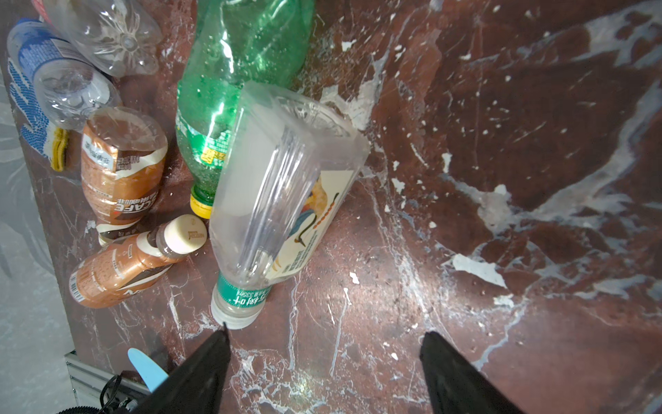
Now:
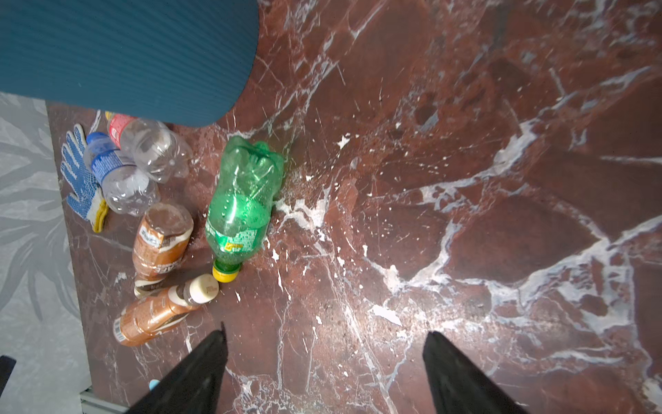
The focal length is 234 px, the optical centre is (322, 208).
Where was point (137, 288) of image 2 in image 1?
[101, 235]
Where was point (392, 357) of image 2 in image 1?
[480, 337]
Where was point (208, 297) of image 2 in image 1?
[191, 246]
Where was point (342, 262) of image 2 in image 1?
[401, 186]
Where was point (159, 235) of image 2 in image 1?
[112, 149]
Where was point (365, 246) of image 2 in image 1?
[447, 156]
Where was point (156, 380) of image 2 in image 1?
[139, 350]
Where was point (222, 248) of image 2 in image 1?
[198, 158]
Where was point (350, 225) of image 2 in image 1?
[420, 120]
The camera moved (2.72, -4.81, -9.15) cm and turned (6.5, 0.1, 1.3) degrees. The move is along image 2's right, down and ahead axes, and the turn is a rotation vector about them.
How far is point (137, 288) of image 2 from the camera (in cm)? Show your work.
Same point in image 1: (101, 235)
Lens distortion: small
Corrected for the turn = (101, 235) rotated by (-6.5, -0.1, -1.3) degrees = (97, 268)
Shift in x = 97 - 137 = -40 px
Pixels from centre = 97 - 322 = -225 px
Depth = (focal length * move right - pixels from centre * move ahead) / shift = (234 * 2.72 - (-225) * (-9.15)) / (-40) = (636.48 - 2058.75) / (-40) = -1422.27 / (-40) = 35.6 cm
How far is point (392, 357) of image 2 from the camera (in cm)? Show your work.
Same point in image 1: (480, 337)
Lens distortion: small, but non-square pixels can throw off triangulation
Estimated depth ≈ 21.7 cm
